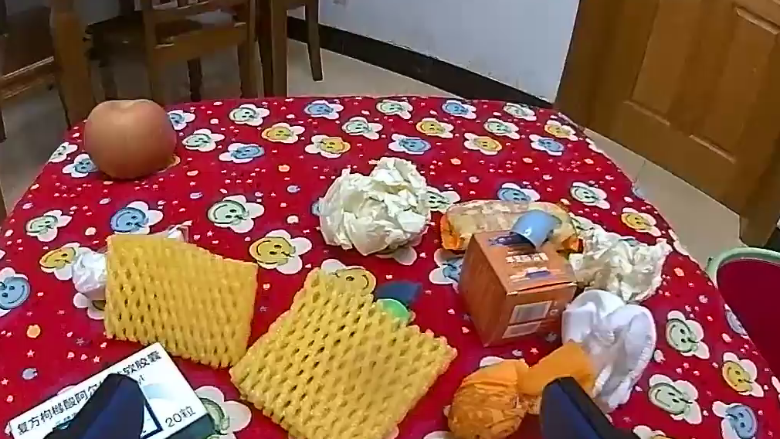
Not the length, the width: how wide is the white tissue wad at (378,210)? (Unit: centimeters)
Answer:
6.8 cm wide.
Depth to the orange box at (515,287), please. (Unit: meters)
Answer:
Approximately 0.222 m.
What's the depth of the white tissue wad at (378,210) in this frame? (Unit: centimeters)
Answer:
Roughly 27.8 cm.
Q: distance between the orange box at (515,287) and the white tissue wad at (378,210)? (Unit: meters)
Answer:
I get 0.094 m.
